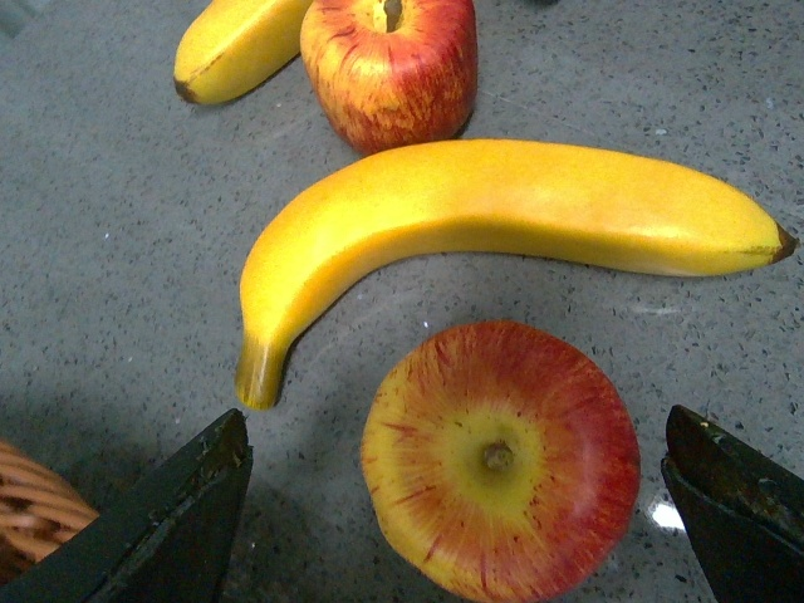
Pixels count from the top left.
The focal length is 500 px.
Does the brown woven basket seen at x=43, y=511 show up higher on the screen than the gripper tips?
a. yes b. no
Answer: b
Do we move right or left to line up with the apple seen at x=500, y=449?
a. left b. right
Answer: b
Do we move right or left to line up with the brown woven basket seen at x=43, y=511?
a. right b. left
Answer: b
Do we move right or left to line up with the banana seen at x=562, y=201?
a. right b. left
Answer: a
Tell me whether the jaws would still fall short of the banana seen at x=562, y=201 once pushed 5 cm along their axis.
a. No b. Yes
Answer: b
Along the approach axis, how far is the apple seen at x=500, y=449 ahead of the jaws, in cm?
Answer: 0.6 cm
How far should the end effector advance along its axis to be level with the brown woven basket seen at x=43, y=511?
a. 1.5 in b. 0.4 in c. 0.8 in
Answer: b
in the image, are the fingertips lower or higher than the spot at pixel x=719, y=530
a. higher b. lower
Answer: a
